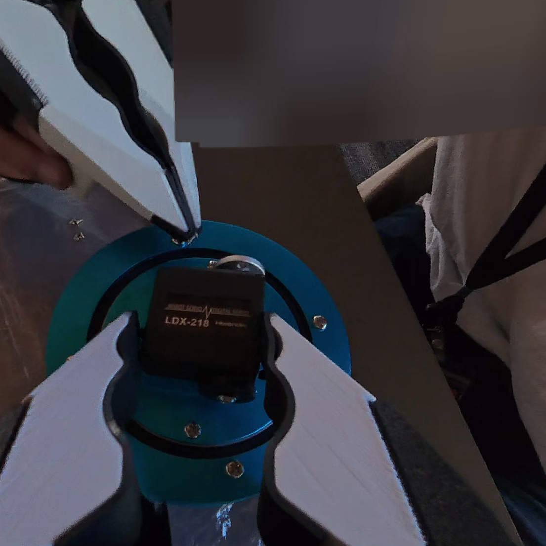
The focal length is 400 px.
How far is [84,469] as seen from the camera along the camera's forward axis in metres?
0.06

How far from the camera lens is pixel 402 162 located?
62.3cm

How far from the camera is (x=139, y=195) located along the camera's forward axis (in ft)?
0.50

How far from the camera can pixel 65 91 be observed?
0.471 feet

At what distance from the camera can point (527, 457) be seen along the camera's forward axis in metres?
0.39

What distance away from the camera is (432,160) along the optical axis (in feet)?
1.98

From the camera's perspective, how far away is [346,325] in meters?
0.27

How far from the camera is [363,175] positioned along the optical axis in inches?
60.49

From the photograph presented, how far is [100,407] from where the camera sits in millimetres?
80
